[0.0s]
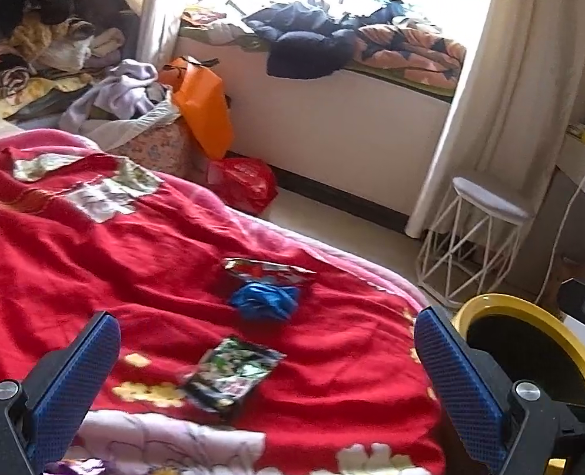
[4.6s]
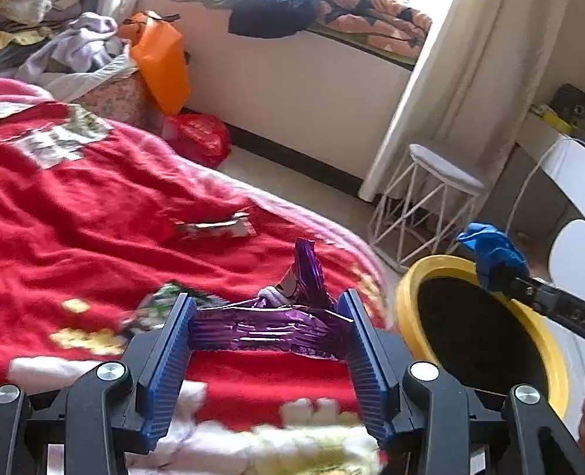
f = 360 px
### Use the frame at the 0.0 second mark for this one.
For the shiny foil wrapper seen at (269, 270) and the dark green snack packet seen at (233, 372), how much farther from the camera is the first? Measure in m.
Around 0.114 meters deeper.

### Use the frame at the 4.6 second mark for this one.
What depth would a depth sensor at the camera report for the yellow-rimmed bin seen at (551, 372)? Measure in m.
Roughly 0.356 meters from the viewpoint.

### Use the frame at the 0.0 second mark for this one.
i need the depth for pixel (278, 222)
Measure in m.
I'd estimate 1.537 meters.

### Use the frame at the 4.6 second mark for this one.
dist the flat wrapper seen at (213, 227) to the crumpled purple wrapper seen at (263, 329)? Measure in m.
They're about 0.267 meters apart.

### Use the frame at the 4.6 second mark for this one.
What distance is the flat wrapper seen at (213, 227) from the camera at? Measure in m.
Somewhere near 0.362 meters.

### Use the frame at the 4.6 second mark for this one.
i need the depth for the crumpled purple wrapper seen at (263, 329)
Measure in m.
0.107 meters from the camera.

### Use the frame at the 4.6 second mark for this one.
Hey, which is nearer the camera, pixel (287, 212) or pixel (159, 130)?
It's pixel (287, 212).

